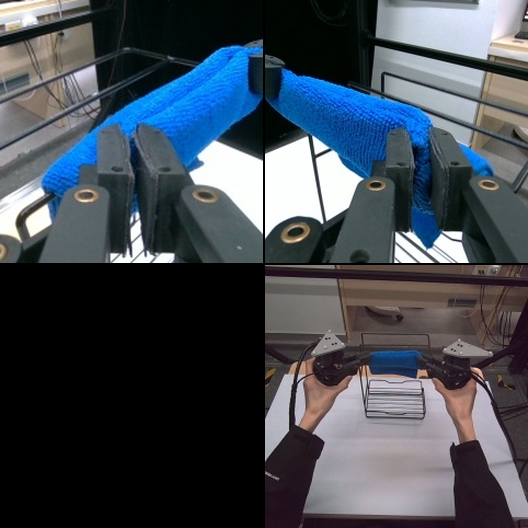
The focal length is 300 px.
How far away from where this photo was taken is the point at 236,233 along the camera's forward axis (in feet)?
0.192

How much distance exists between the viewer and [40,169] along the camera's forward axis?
57.80 inches

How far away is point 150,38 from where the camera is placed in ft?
4.870

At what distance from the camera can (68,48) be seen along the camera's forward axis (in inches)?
63.55

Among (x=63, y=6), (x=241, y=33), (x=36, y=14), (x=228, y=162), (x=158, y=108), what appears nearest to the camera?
(x=158, y=108)

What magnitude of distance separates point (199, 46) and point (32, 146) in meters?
1.015

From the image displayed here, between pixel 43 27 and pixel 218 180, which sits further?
pixel 43 27

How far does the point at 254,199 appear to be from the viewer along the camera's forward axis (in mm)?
492

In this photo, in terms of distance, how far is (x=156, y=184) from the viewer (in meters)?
0.077

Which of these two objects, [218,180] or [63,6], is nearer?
[218,180]

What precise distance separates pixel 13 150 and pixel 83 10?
864 mm

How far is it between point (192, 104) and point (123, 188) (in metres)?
0.094

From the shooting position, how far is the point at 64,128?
69.86 inches

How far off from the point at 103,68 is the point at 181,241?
1472 millimetres

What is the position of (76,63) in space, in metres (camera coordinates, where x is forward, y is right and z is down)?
(1.702, -0.321, -0.397)

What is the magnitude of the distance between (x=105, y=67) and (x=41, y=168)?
608 millimetres

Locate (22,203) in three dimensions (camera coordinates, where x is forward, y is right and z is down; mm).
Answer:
(489, -188, 124)

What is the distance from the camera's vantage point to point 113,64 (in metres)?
1.455

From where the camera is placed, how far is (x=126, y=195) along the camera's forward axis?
0.258 ft

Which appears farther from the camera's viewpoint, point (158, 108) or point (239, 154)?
point (239, 154)

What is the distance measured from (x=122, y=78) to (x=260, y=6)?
665mm

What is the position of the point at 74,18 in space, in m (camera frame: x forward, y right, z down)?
(1.180, -0.234, -0.459)

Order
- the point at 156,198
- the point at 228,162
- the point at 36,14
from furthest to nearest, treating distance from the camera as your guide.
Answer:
the point at 36,14 → the point at 228,162 → the point at 156,198
